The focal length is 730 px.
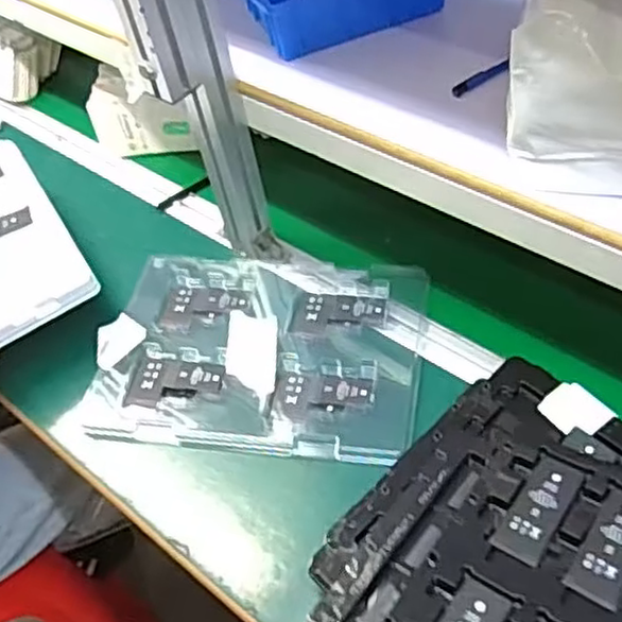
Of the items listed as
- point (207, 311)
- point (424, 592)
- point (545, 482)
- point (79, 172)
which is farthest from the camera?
point (79, 172)

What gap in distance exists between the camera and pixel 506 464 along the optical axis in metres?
0.60

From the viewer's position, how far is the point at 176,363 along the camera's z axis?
0.77 metres

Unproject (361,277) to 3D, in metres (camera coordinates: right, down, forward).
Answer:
(0.056, -0.037, 0.814)

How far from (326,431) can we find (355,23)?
1.308ft

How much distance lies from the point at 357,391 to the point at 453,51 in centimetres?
35.5

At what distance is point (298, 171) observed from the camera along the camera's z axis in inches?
38.51

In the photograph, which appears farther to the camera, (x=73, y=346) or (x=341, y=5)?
(x=73, y=346)

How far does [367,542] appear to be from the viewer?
59.0 cm

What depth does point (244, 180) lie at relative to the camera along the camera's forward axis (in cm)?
78.9

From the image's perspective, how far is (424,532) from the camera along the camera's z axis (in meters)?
0.58

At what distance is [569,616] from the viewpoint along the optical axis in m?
0.50

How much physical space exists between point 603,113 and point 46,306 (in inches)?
21.92

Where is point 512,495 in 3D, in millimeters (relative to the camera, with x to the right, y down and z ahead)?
(159, 145, 578)

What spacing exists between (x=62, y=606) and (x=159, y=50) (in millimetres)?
871

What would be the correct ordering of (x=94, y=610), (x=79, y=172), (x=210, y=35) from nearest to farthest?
(x=210, y=35) < (x=79, y=172) < (x=94, y=610)

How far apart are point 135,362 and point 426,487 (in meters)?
0.34

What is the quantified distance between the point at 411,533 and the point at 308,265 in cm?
35.9

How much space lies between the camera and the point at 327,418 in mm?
715

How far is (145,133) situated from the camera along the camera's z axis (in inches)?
38.62

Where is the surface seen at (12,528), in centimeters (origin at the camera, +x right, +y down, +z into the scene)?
(-36.4, 26.4, 92.3)

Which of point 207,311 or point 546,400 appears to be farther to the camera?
point 207,311

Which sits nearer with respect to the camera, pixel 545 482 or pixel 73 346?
pixel 545 482
